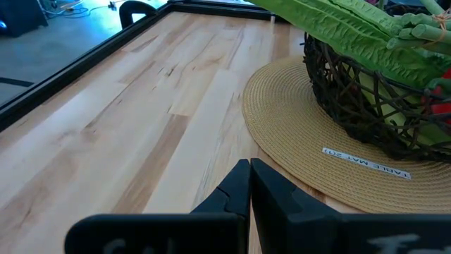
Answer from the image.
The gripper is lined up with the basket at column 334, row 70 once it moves 0.110 m right and 0.030 m up.
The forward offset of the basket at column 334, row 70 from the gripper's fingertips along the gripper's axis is 0.167 m.
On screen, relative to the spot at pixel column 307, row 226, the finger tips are higher.
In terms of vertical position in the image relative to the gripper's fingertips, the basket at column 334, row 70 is further up.
